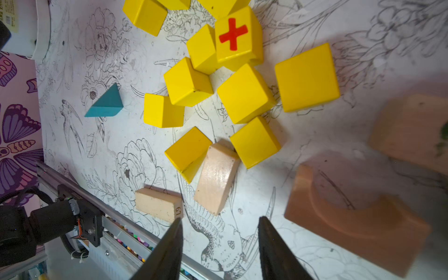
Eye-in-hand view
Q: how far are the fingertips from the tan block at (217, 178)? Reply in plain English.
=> Straight-line range from the fingertips to the tan block at (217, 178): 5.4 centimetres.
